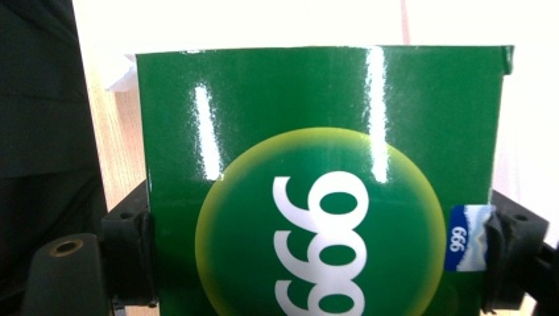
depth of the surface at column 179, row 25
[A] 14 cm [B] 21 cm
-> B
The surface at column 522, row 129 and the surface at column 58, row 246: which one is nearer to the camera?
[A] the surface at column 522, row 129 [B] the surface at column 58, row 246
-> B
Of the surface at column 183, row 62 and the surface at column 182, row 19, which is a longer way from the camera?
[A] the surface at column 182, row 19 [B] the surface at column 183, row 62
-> A
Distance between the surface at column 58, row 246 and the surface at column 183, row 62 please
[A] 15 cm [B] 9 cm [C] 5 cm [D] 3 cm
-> C
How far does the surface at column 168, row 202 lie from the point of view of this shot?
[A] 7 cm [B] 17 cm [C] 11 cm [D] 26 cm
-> A
